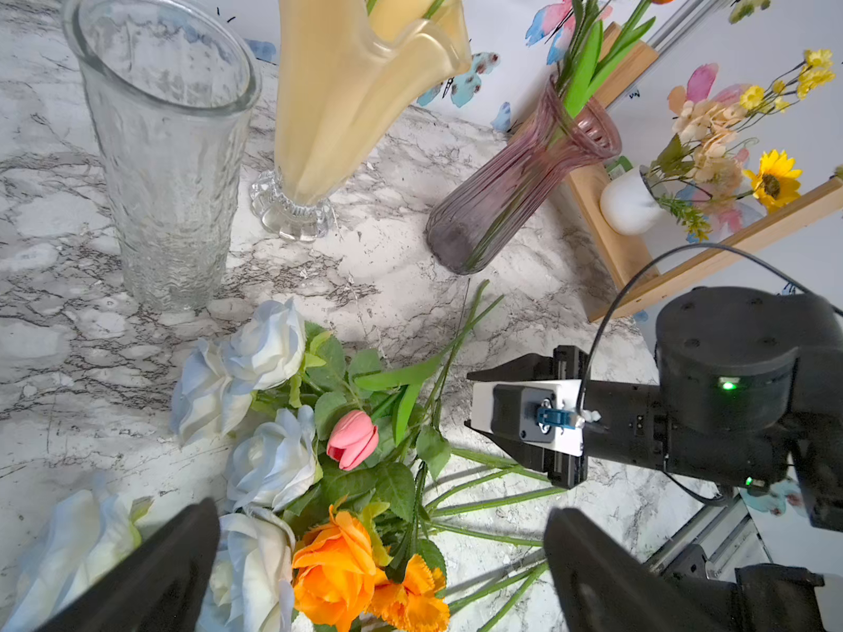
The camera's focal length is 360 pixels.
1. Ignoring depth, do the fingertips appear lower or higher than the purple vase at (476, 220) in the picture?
lower
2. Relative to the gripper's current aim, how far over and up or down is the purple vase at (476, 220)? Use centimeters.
right 10.9, up 0.3
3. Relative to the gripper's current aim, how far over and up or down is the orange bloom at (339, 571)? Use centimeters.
left 2.5, down 13.0
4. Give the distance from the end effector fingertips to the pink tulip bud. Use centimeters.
16.3
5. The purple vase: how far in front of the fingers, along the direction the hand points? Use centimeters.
34.7
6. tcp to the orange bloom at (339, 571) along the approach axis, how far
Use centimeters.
6.2
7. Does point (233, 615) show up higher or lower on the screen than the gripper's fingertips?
lower
